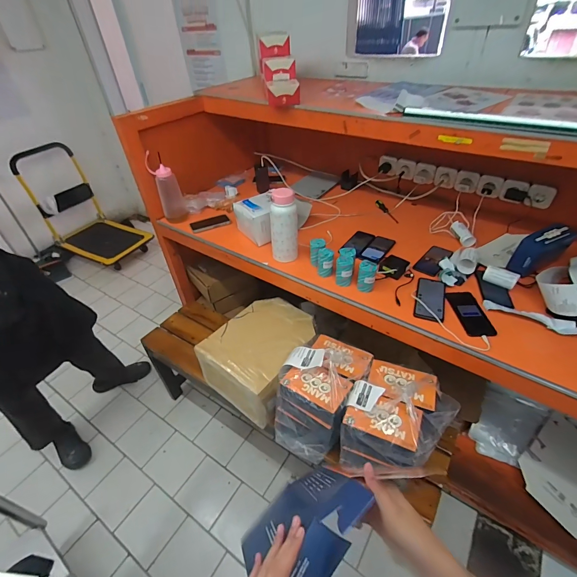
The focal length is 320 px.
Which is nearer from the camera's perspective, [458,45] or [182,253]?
[458,45]

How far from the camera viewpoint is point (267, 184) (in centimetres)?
148.1

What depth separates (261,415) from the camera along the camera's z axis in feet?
3.237

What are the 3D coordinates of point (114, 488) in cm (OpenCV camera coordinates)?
(-71.1, 81.8, 131.4)

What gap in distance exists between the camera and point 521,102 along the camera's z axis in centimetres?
102.5

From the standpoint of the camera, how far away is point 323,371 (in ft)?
2.903

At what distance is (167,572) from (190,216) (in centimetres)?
130.6

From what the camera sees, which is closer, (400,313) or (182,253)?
(400,313)

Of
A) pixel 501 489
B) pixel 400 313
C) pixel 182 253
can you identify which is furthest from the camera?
pixel 182 253

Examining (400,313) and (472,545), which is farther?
(472,545)

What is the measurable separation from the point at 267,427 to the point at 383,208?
96.3 cm

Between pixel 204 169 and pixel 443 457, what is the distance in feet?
4.845

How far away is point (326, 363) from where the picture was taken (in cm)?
86.0

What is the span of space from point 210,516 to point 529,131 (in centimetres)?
162.3

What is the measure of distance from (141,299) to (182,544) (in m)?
1.441

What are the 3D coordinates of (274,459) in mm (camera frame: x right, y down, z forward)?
(-59, 727, 1364)

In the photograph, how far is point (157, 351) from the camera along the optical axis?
1.357m

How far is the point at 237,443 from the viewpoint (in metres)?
1.435

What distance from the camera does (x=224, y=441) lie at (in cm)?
145.1

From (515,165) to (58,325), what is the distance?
1.779 meters

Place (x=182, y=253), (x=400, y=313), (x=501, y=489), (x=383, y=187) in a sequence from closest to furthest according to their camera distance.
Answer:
(x=400, y=313) → (x=501, y=489) → (x=383, y=187) → (x=182, y=253)

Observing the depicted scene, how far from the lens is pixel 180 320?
1378mm

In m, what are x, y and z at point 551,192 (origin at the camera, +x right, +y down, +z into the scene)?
(0.925, -0.338, 1.130)
